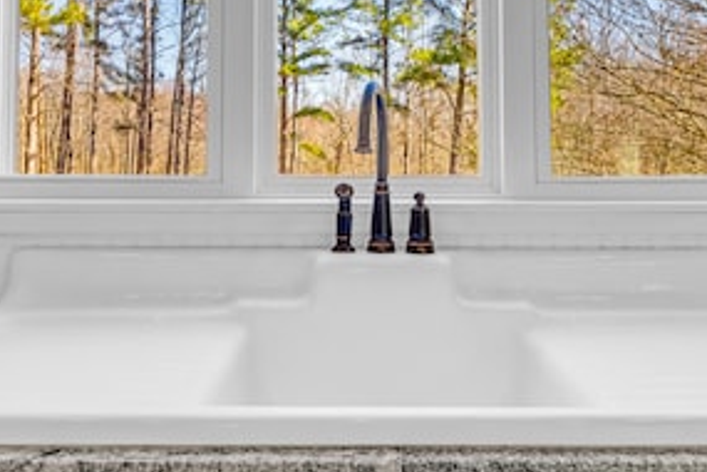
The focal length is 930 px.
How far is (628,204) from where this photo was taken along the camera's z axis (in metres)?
1.66

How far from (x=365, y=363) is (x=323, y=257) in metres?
0.19

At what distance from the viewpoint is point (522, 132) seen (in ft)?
5.77

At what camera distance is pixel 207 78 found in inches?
70.2

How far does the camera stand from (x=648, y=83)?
1.81m

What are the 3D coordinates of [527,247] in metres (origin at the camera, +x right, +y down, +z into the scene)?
(0.31, 0.02, 1.67)

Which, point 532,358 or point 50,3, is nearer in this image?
point 532,358

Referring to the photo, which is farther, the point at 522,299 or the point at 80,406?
the point at 522,299

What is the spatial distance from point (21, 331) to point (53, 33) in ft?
2.13

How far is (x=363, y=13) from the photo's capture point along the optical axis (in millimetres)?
1804

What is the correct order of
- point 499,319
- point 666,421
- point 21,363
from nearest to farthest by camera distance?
1. point 666,421
2. point 21,363
3. point 499,319

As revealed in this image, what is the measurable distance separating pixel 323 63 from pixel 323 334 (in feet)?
1.82

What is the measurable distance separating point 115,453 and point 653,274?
1.04 metres

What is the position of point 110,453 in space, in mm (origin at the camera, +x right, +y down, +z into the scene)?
(-233, 205, 921)

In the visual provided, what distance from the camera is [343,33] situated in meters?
1.81

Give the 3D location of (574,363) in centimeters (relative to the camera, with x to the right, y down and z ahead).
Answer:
(30, 17, 130)

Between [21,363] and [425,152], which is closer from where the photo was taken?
[21,363]

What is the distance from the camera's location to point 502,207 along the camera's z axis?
5.42 ft

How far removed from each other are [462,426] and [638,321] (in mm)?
719

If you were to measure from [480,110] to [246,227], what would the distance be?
512 millimetres

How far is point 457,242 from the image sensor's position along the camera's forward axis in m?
1.67

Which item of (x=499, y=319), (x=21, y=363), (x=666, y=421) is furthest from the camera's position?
(x=499, y=319)

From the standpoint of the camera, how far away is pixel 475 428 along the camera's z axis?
0.93 metres
